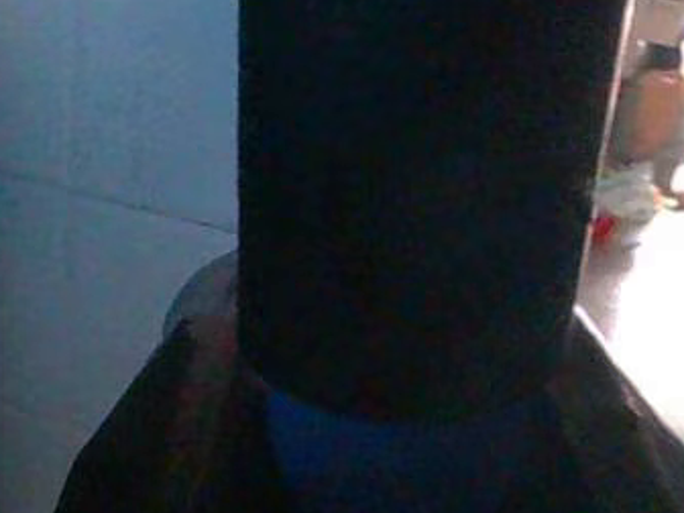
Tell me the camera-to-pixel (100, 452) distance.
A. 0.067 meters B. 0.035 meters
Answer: A
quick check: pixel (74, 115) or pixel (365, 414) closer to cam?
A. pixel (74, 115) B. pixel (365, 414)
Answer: B
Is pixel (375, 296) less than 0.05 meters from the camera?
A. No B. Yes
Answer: A
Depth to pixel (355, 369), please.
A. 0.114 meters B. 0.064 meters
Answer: B
